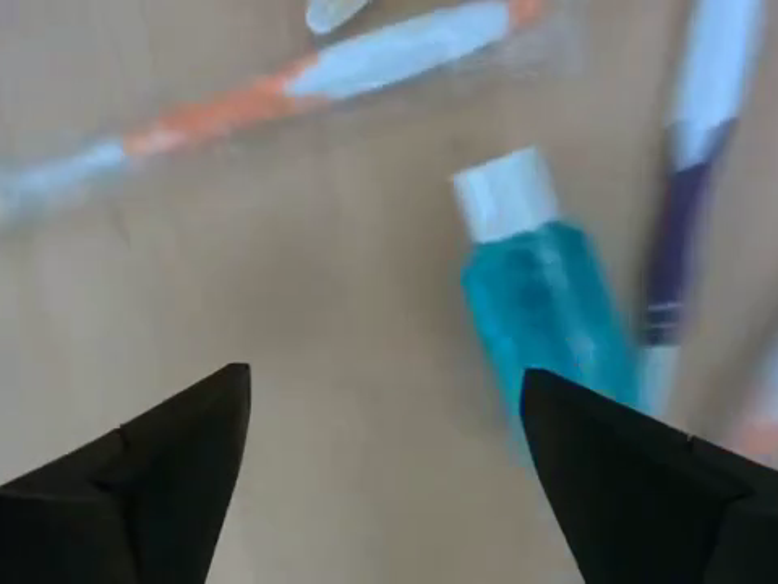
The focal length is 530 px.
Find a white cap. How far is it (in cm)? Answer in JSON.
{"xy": [504, 192], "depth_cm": 14.9}
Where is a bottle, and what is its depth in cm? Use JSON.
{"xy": [548, 323], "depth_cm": 15.2}
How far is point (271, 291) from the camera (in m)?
0.160
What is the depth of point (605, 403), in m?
0.087
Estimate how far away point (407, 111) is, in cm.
14.8
